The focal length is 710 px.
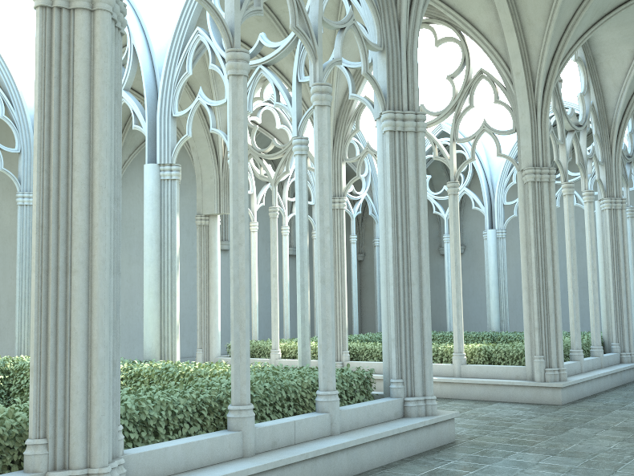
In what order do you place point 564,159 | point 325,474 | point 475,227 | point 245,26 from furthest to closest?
1. point 475,227
2. point 245,26
3. point 564,159
4. point 325,474

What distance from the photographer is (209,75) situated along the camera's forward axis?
16.3m

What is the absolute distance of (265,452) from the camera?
645 centimetres

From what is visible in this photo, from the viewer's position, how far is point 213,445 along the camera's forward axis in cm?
599

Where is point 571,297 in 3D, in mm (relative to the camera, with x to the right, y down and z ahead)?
(4928, 1152, 13671)

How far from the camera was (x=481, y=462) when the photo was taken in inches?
292

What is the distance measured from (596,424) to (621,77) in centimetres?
895

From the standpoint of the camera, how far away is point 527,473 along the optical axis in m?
6.86

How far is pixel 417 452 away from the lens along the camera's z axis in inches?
314

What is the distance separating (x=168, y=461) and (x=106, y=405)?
93 centimetres

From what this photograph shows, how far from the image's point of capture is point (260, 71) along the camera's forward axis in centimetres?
1053

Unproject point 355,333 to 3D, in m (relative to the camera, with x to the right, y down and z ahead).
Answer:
(1.23, 3.01, 22.37)

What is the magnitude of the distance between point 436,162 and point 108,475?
2313 cm

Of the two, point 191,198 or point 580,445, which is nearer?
point 580,445

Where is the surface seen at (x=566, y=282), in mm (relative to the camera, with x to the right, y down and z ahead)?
(8737, 1548, 24722)

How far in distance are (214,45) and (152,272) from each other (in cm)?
370

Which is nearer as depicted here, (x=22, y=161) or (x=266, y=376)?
(x=266, y=376)

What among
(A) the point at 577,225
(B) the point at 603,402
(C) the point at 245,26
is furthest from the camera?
(A) the point at 577,225

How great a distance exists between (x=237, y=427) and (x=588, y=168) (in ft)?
38.4

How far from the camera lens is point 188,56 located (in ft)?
37.8

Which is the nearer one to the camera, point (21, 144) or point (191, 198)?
point (21, 144)

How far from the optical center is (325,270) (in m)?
7.47

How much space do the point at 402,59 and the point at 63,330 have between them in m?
5.65
